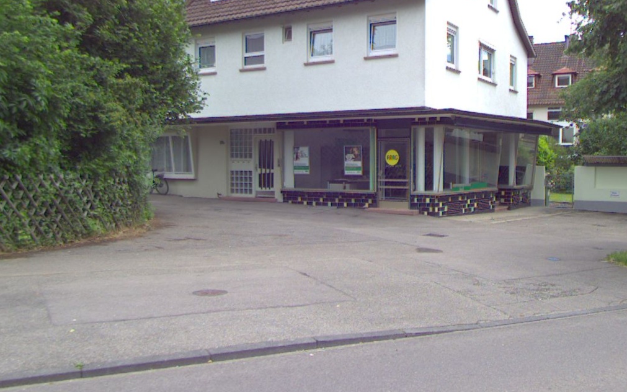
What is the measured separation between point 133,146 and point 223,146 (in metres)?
8.69

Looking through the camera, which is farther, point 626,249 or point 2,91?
point 626,249

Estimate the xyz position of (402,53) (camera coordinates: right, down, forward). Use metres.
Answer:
(2.60, -4.02, 17.73)

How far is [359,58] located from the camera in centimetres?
1852

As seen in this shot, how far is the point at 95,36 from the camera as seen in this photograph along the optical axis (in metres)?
12.7

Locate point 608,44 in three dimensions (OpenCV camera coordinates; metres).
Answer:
(5.79, -2.84, 11.68)

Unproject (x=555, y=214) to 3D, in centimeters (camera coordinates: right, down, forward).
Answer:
(727, 53, 1809)

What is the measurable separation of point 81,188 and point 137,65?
4.90 metres

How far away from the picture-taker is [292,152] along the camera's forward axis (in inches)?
785

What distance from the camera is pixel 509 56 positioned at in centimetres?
2569

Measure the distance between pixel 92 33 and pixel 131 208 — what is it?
3.54 metres

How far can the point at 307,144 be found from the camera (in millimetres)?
21905

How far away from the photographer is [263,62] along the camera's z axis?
20524 mm

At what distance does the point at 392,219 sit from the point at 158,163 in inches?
471

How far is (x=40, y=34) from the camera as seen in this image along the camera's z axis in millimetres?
9343

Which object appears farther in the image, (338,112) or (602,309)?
(338,112)

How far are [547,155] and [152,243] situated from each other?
30.7m

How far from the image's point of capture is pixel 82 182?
11.2 m

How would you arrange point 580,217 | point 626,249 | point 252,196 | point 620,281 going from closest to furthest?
point 620,281
point 626,249
point 580,217
point 252,196

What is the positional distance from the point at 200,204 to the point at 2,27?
977 cm

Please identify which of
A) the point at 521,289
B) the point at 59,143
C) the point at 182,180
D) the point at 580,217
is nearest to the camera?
the point at 521,289

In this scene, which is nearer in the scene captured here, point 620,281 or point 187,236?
point 620,281

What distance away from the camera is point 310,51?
64.6 feet
